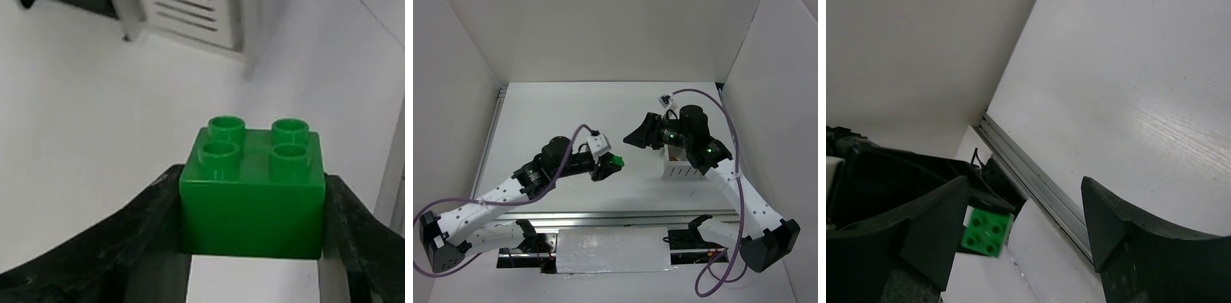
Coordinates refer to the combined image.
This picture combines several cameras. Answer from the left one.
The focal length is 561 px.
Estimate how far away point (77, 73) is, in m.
0.470
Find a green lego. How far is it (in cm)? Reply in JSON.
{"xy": [251, 181], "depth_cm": 12.1}
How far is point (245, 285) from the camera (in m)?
0.398
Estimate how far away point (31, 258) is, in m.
0.402
